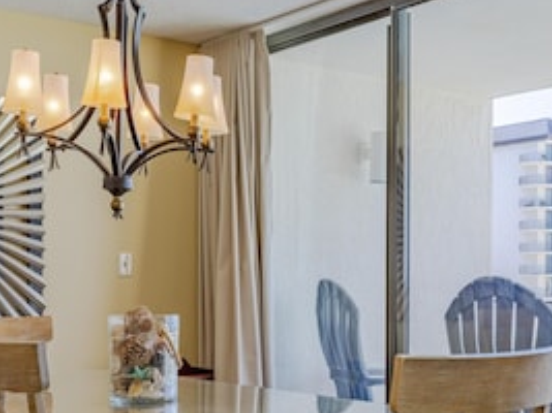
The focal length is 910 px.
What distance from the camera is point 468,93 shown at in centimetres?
378

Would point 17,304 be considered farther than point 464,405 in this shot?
Yes

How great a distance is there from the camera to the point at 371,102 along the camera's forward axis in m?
4.23

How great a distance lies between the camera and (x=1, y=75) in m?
4.50

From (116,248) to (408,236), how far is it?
64.8 inches

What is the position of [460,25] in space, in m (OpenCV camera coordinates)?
(0.77, -0.75, 3.87)

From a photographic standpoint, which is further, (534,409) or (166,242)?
(166,242)

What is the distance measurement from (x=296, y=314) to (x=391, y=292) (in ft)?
2.45

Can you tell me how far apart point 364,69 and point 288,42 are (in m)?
0.58

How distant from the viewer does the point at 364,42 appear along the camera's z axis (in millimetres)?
4347

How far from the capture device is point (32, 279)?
4.47 meters

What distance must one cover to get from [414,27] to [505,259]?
116cm

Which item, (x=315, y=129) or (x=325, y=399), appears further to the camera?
(x=315, y=129)

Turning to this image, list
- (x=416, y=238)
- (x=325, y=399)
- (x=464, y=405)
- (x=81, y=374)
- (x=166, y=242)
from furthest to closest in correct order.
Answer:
(x=166, y=242) > (x=416, y=238) > (x=81, y=374) > (x=325, y=399) > (x=464, y=405)

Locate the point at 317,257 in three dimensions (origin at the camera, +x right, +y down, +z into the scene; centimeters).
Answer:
(21, 25, 450)

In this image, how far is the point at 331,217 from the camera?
14.5ft

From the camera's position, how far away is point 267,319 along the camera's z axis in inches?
181

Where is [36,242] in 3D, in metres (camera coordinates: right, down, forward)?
(-1.18, 0.18, 4.50)

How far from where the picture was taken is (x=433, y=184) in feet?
12.7

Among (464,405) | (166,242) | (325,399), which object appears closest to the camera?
(464,405)

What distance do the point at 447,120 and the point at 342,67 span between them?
791mm

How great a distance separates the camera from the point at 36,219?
4515mm

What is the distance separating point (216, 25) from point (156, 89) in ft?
6.33
